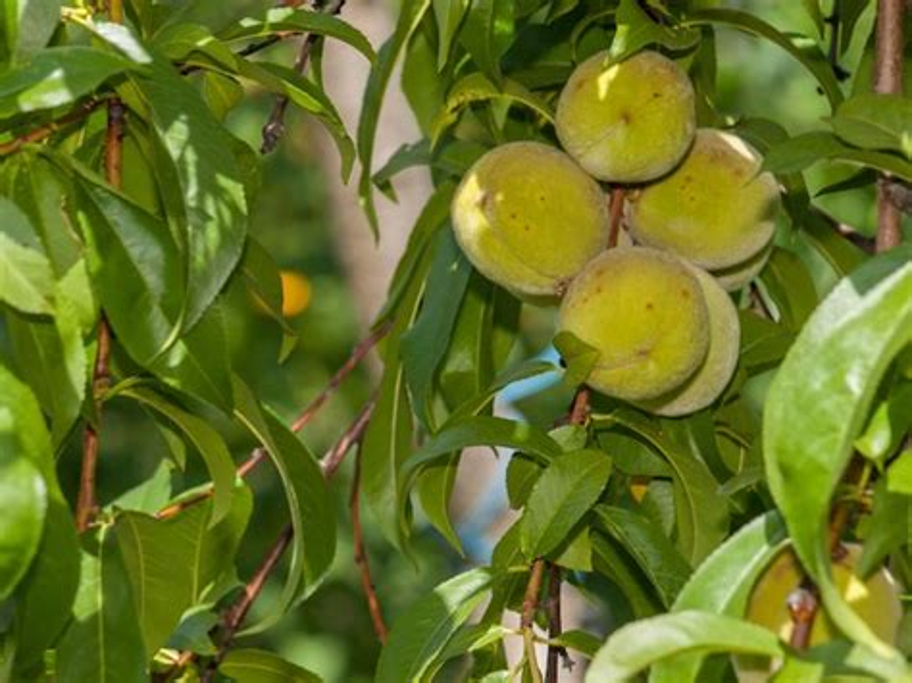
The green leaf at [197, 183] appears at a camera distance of 40.9 in.
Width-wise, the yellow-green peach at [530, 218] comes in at 2.0 in.
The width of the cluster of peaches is 4.0 in.
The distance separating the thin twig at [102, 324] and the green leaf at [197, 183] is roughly 2.9 in.
